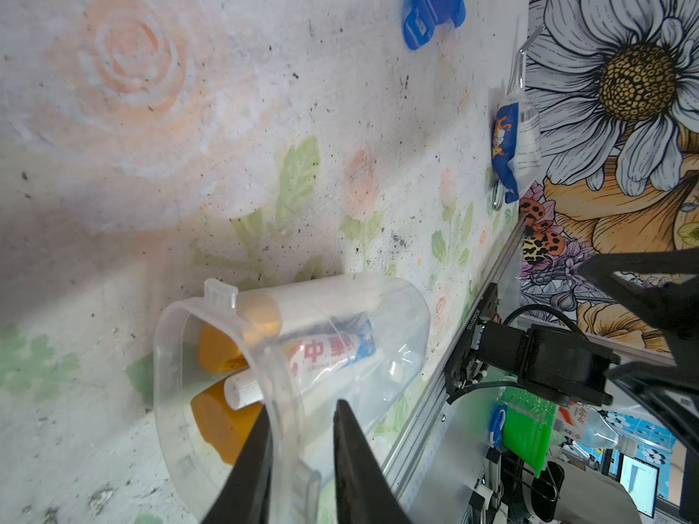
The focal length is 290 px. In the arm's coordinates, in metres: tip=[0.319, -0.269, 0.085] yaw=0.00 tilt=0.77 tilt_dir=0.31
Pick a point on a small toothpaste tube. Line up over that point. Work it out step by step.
Small toothpaste tube: pixel (348, 348)
Going straight down, the gripper lands at: (240, 360)
Error right in the picture ≈ 0.039 m
Error up in the picture ≈ 0.001 m
Picture right, in the arm's axes = (cos(yaw), sin(yaw)) = (cos(0.00), sin(0.00)) = (1.000, 0.000)
Picture up, in the arm's axes = (-sin(yaw), cos(yaw)) = (0.000, 1.000)
Move = error right × picture right + error up × picture up = 0.039 × (1.000, 0.000) + 0.001 × (0.000, 1.000) = (0.039, 0.001) m
Target = tip + move = (0.319, -0.269) + (0.039, 0.001) = (0.358, -0.268) m
Length of the move = √(0.039² + 0.001²) = 0.039 m
Lined up to begin with (within 0.02 m)? 0.039 ≥ 0.02, so no
